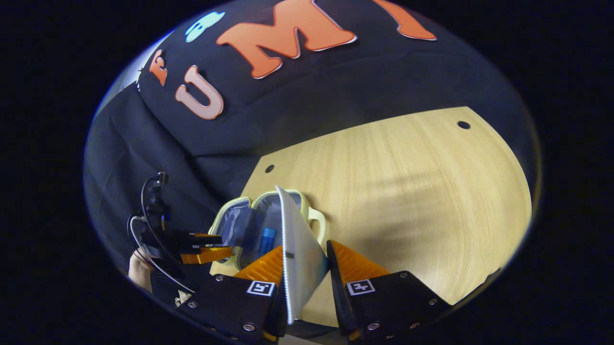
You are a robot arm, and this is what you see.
Compute the norm of the vector from the surface at (350, 222) to the tube seen at (268, 241).
It's about 23.4 centimetres.
Length of the straight line joining the surface at (387, 122) and the surface at (304, 163)?
About 39.1 centimetres apart.
Distance of the tube seen at (268, 241) from the lens?
Looks like 39.4 centimetres.
Please compute the straight-line distance between the surface at (241, 84) and the surface at (425, 211).
About 71.6 centimetres, straight-line.
What's the distance to the surface at (350, 222) from the camera position?
Somewhere near 35.7 centimetres.
Could you estimate how far the surface at (387, 122) is from the camera?
I'd say 52.6 centimetres.
